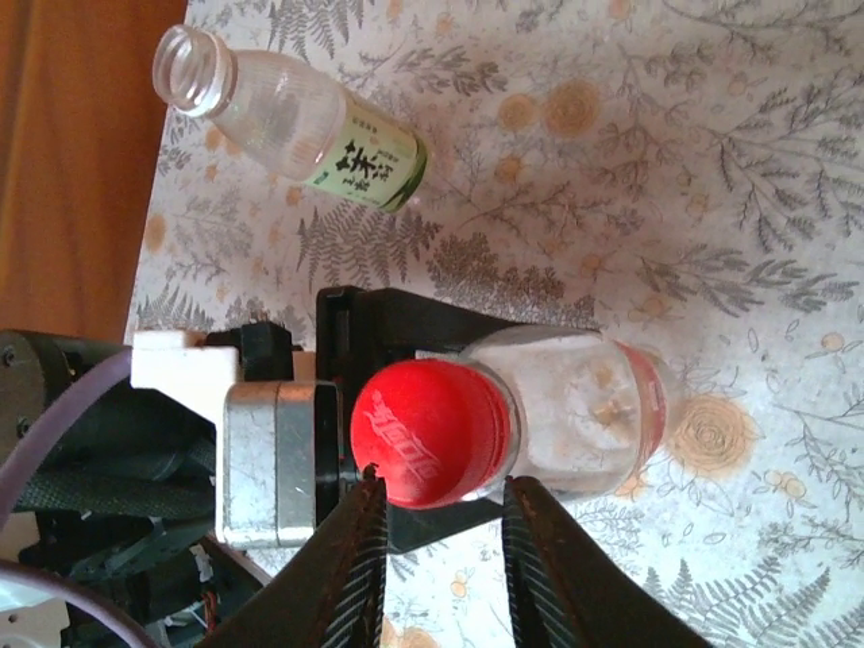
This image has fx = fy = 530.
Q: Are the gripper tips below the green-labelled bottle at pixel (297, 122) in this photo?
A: Yes
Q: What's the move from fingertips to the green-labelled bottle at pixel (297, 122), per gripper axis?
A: Left by 77 mm, up by 44 mm, forward by 234 mm
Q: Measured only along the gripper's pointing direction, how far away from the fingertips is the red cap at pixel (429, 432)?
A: About 14 mm
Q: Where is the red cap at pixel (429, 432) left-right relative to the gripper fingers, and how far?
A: Left by 3 mm
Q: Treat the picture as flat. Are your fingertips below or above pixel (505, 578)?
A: Above
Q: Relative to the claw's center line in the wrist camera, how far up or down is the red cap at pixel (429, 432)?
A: Up by 5 mm
